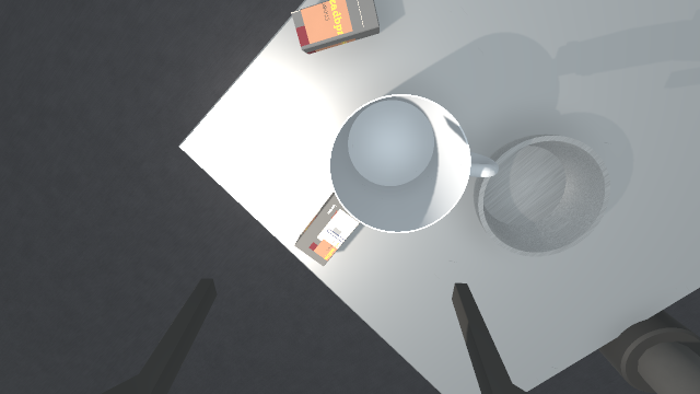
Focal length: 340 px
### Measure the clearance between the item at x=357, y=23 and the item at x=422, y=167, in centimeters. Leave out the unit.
5.8

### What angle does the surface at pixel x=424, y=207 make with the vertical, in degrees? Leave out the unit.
1

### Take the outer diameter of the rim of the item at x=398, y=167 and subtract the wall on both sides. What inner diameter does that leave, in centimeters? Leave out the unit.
9.6

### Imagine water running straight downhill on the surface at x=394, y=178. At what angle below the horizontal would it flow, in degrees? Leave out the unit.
1

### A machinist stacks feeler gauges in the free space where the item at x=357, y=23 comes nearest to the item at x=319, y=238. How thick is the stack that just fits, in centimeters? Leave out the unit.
13.6

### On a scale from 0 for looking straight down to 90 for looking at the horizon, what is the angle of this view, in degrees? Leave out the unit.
17

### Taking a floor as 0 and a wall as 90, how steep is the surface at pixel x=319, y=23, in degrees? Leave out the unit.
0

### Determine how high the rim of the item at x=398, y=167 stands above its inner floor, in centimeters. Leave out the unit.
11.6

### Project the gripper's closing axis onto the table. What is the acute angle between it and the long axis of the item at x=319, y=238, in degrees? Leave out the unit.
53

